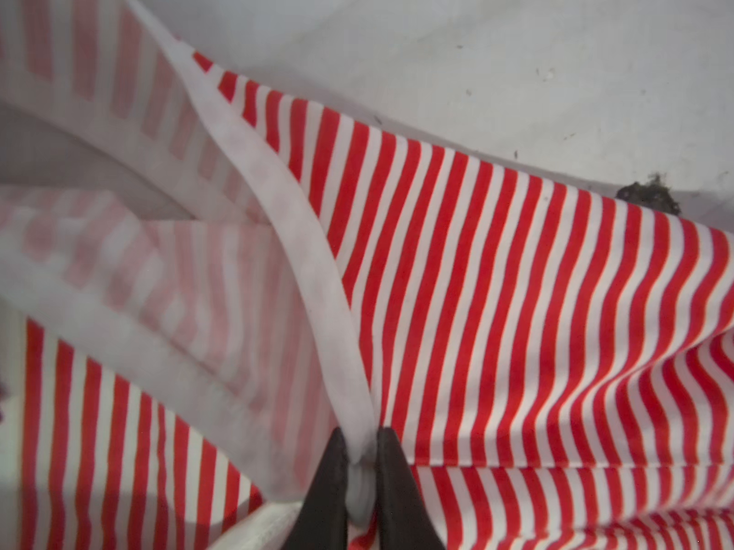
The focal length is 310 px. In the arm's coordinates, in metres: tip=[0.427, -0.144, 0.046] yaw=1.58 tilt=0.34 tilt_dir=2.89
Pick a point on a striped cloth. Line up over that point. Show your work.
Striped cloth: at (586, 344)
Spot straight below the gripper: (363, 450)
Offset right in the picture ≈ 0.081 m
Offset up in the picture ≈ 0.023 m
Picture right, in the arm's axes = (cos(yaw), sin(yaw)) = (cos(1.58), sin(1.58)) = (-0.009, 1.000)
Picture up, in the arm's axes = (-sin(yaw), cos(yaw)) = (-1.000, -0.009)
Move = offset right × picture right + offset up × picture up = 0.081 × (-0.009, 1.000) + 0.023 × (-1.000, -0.009) = (-0.024, 0.081) m
New position = tip + move = (0.427, -0.144) + (-0.024, 0.081) = (0.403, -0.063) m
Distance to move = √((-0.024)² + 0.081²) = 0.084 m
Lined up before moving (within 0.02 m)? 0.084 ≥ 0.02, so no
